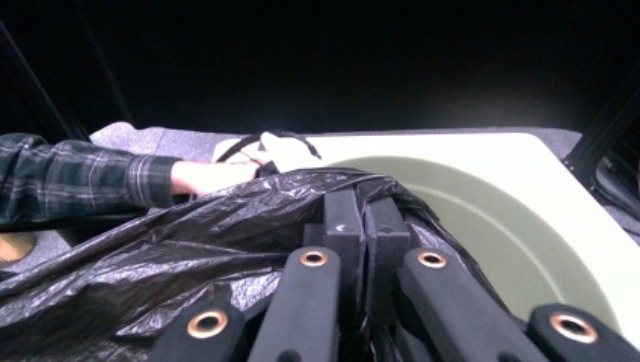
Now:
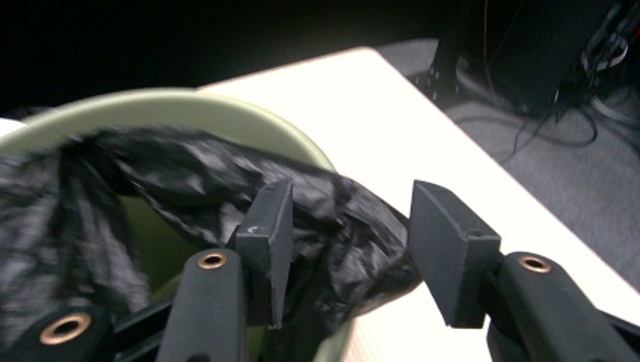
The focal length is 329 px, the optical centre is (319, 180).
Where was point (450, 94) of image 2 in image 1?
hidden
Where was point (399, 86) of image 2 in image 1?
[564, 179]
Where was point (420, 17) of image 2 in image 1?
[567, 106]
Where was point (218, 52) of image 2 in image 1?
[360, 99]
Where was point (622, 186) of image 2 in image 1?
out of view
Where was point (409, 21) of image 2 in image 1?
[554, 109]
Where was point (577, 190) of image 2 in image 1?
out of view
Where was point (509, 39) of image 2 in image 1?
out of view
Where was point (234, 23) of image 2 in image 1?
[384, 78]
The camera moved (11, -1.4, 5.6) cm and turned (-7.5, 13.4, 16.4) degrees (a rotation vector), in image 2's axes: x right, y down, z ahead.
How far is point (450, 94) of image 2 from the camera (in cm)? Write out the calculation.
In image 1: hidden, so can't triangulate
Depth ≈ 161.7 cm
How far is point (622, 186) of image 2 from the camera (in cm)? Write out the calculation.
In image 1: out of view, so can't triangulate
Depth ≈ 130.5 cm
